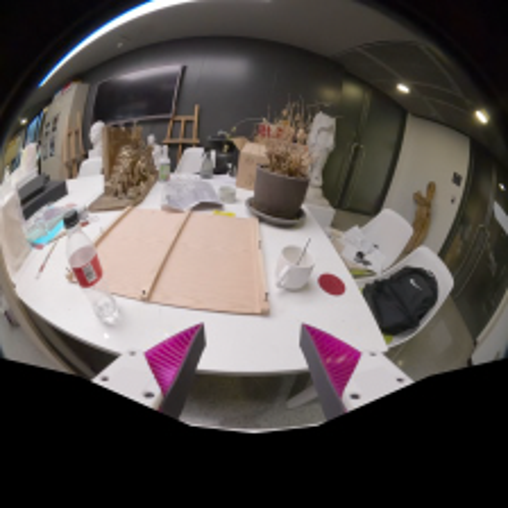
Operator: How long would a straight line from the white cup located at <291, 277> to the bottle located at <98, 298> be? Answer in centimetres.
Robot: approximately 42.3 cm
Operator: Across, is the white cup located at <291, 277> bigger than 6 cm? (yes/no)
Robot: yes
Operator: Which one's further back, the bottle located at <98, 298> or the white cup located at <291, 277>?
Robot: the white cup
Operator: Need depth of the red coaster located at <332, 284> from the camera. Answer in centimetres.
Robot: approximately 54.9 cm
